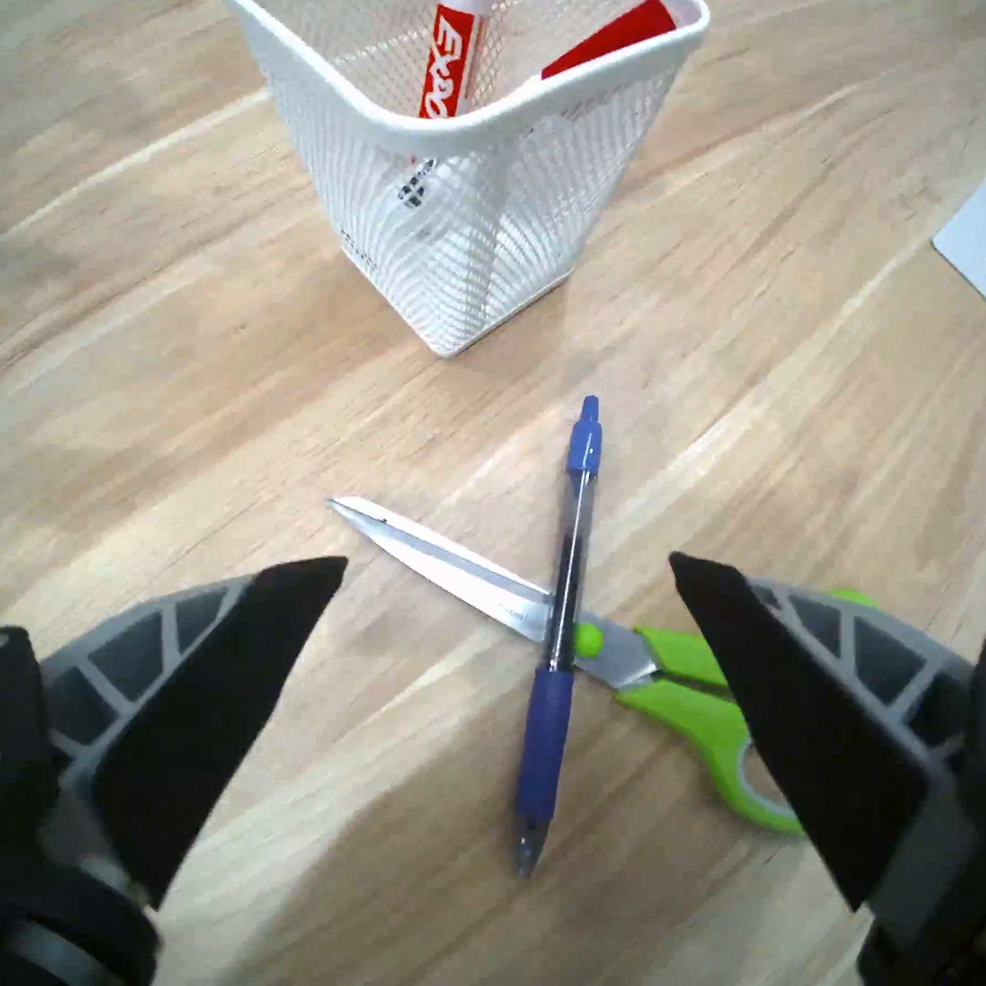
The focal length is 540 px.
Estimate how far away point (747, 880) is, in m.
0.138
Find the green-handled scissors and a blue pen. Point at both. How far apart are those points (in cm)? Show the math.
Green-handled scissors: at (644, 662), depth ≈ 15.6 cm
Blue pen: at (546, 728), depth ≈ 13.9 cm
Difference in the image plane ≈ 3.2 cm
Depth difference = 15.6 − 13.9 = 1.7 cm
Total distance = √(difference in the image plane² + depth difference²) = √(3.2² + 1.7²) = 3.6 cm
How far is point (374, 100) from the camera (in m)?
0.176
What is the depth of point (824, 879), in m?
0.138
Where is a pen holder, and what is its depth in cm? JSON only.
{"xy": [467, 215], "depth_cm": 12.1}
